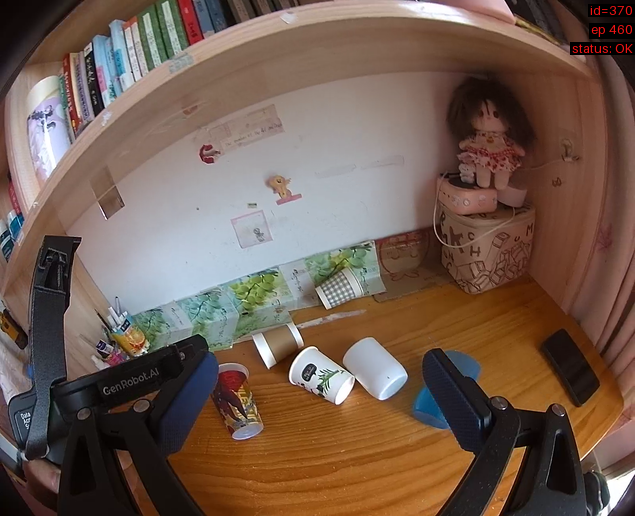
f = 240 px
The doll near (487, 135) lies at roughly three hundred millimetres from the camera.
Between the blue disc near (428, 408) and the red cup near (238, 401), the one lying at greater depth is the red cup.
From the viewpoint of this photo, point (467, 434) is sixty-one millimetres away.
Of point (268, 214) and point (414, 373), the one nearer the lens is point (414, 373).
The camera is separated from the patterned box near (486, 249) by three hundred seventy-two millimetres.
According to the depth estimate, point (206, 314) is five hundred ninety-two millimetres from the camera.
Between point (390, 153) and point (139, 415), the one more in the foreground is point (139, 415).
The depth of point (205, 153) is three hundred seventy-four millimetres.
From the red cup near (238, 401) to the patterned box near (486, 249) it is four hundred ninety-four millimetres.
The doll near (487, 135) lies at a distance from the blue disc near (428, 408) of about four hundred forty-seven millimetres.
